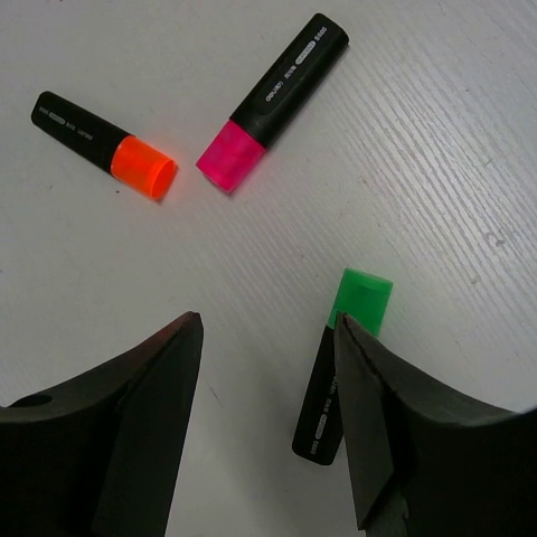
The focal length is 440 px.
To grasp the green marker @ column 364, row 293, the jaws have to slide right.
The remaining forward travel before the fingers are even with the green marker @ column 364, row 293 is 5.3 cm.
